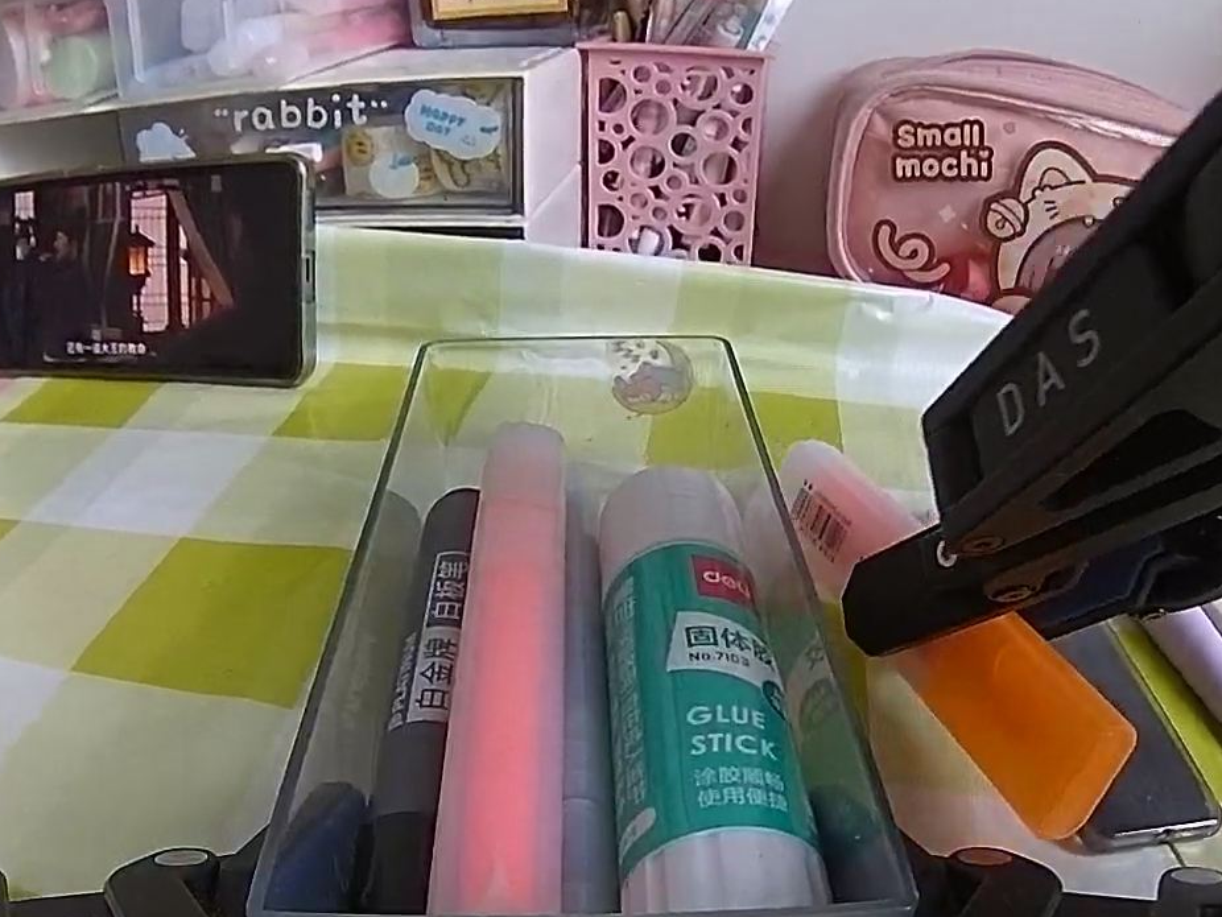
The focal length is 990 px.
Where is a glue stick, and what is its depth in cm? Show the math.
Position in the image: (705, 701)
Opposite edges: (607, 694), (783, 684)
Apparent span = √((783 − 607)² + (694 − 684)²) = 176 px
Physical span ≈ 2.7 cm
Distance = focal length × physical span ÷ apparent span = 990 × 2.7 ÷ 176 = 15.2 cm
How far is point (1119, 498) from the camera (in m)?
0.110
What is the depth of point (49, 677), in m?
0.193
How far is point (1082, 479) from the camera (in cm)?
10.4
